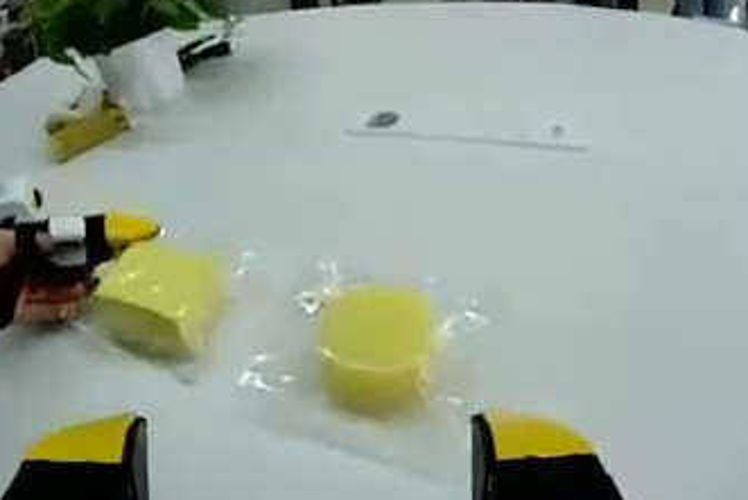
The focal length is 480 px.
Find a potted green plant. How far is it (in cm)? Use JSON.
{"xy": [129, 1], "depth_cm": 66.7}
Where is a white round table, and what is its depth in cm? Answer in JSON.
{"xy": [665, 243], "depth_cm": 31.8}
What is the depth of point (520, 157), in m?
0.457
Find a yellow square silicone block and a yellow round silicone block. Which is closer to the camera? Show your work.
Yellow square silicone block: pixel (161, 299), depth ≈ 34.9 cm
Yellow round silicone block: pixel (378, 345), depth ≈ 27.7 cm
Depths: 27.7 < 34.9
Closer to the camera: yellow round silicone block
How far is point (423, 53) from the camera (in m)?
0.742
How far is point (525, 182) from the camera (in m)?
0.424
